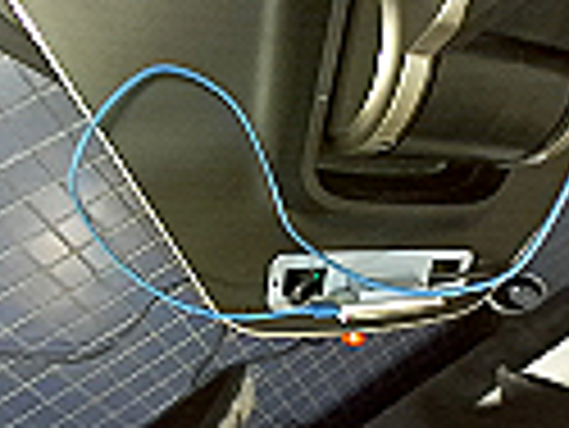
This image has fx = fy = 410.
**distance camera point (x=421, y=20)
No need to be exact.**
213 mm

**Need the closer of point (x=93, y=407) and point (x=361, y=202) to the camera.**
point (x=361, y=202)

**Need depth of point (x=425, y=402) from the camera. No need to be exact.**
769 mm

**What's the z-distance of point (x=166, y=261) from the camera? No need to be exact.**
667 mm

**Estimate the distance from the camera to point (x=493, y=61). No need to be exact.**
237 mm

**need distance point (x=361, y=202) to point (x=166, y=261)
No need to be exact.**
438 mm

**How far do you reckon point (x=425, y=402) is from point (x=320, y=284)? No need to be exact.**
566 mm

**Tell me how far into the scene point (x=320, y=284) sits, measured from the camera. No need to be exact.**
355 mm

